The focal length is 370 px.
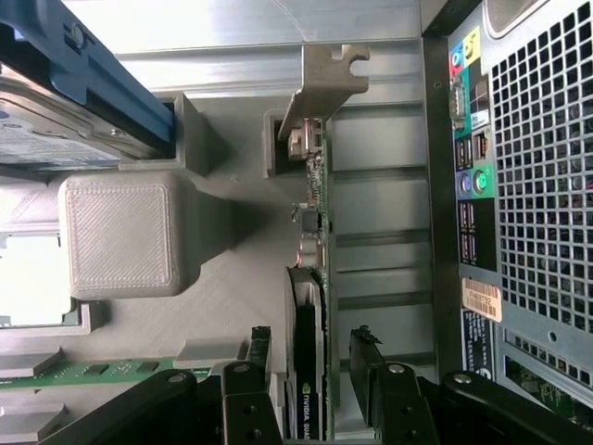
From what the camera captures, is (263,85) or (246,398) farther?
(263,85)

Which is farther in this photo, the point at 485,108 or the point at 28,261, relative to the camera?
the point at 28,261

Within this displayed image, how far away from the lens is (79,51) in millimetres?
95

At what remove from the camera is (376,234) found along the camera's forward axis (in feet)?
0.753

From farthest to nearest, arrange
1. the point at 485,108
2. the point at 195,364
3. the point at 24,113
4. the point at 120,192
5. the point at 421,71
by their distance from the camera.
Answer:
the point at 421,71
the point at 195,364
the point at 485,108
the point at 24,113
the point at 120,192

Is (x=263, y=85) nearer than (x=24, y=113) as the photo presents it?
No

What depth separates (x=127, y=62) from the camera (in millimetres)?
222

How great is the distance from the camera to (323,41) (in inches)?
8.84

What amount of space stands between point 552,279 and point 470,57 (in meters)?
0.117

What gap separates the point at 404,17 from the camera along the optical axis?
225mm

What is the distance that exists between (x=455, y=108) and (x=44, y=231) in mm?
241

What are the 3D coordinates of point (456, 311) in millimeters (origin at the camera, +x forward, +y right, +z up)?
(215, 95, -51)

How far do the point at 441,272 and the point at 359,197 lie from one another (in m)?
0.066

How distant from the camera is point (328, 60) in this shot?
0.328 ft

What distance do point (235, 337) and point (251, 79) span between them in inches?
6.28

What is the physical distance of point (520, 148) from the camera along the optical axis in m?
0.158

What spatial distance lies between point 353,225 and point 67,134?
15.8 centimetres

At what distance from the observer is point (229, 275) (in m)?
0.222

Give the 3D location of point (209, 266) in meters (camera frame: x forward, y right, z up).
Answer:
(0.221, -0.052, -0.024)

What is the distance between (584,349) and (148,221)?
14.9 cm

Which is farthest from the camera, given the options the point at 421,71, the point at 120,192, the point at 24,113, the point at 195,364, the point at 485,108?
the point at 421,71

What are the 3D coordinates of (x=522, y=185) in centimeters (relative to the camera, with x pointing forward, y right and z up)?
(15.8, 9.9, 1.8)

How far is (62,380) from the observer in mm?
194
